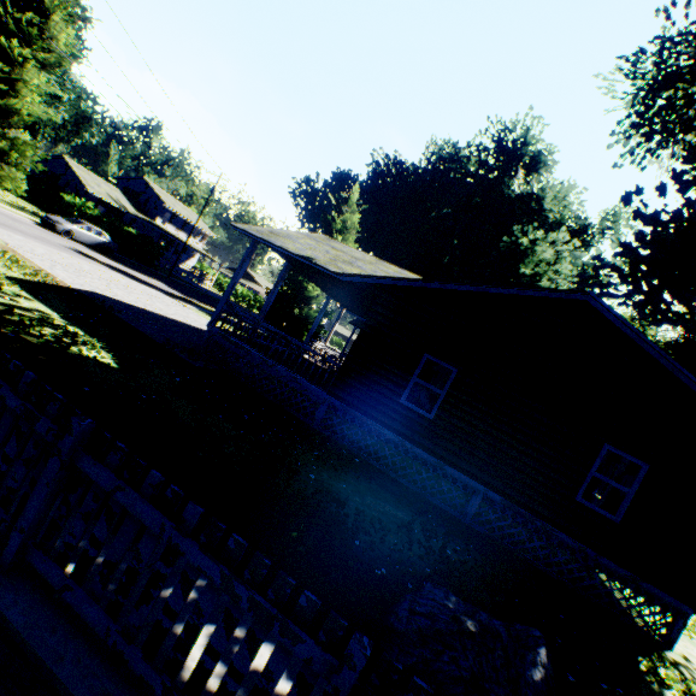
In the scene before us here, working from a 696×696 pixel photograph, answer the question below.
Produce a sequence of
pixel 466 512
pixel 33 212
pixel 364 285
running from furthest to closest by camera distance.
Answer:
pixel 33 212, pixel 364 285, pixel 466 512

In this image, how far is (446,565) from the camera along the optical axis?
6916 mm

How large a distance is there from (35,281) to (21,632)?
40.8 ft

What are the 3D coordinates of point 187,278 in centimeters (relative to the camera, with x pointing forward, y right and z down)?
(5815, -2386, -1034)

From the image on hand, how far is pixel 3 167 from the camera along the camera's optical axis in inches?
1104

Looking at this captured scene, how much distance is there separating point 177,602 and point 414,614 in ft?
12.1

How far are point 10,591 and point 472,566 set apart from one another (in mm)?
7245

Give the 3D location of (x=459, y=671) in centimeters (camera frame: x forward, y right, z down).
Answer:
(452, 134, 385)

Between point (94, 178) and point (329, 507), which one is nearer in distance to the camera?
point (329, 507)

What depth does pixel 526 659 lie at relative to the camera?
5.08 metres

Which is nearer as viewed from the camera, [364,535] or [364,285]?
[364,535]

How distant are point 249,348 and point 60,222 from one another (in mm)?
23278

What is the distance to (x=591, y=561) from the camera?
926 centimetres

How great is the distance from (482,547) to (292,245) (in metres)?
10.5

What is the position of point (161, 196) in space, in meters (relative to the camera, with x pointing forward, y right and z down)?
(55.17, -26.13, -21.34)

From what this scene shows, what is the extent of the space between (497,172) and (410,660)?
57208 millimetres

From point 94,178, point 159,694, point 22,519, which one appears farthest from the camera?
point 94,178

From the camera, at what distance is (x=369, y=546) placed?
6.31 meters

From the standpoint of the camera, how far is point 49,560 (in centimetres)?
289

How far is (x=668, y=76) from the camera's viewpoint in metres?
13.5

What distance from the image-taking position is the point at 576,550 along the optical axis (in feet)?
30.8

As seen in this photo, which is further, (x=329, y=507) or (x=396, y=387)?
(x=396, y=387)

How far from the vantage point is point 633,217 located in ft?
47.2
